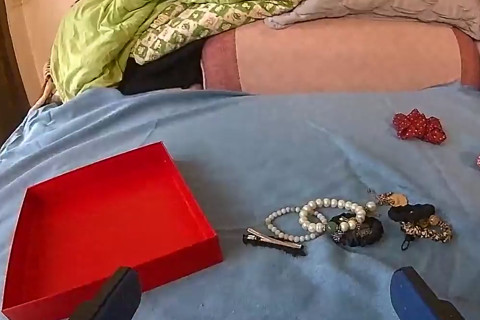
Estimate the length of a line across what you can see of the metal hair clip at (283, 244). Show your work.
Real size ≈ 6.4 cm
Edge pixels: (243, 235), (305, 250)
Size in pixels = √((305 − 243)² + (250 − 235)²) = 64 px
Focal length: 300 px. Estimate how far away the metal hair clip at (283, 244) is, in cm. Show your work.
Depth = focal length × real size ÷ size in pixels = 300 × 6.4 ÷ 64 = 30.0 cm
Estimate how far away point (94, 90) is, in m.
0.66
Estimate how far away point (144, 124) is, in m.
0.56
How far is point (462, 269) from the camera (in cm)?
23.5
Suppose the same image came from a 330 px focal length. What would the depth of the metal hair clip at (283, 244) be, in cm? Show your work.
Depth = focal length × real size ÷ size in pixels = 330 × 6.4 ÷ 64 = 33.0 cm
